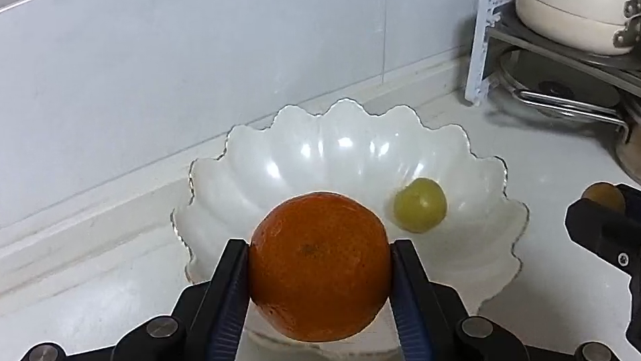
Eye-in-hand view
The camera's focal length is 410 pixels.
Query: What would you say the width of the green fruit at pixel (422,202) is?
A: 4.8cm
B: 2.5cm
C: 1.3cm
D: 9.4cm
Result: A
Query: Camera distance of the green fruit at pixel (422,202)?
A: 34.6cm
B: 16.3cm
Result: A
Query: Which is at less depth: the white scalloped bowl or the orange fruit at pixel (321,250)?
A: the white scalloped bowl
B: the orange fruit
Result: B
Query: What is the Euclidean distance between the orange fruit at pixel (321,250) and the green fruit at pixel (422,202)?
A: 25.8cm
B: 5.9cm
C: 12.4cm
Result: A
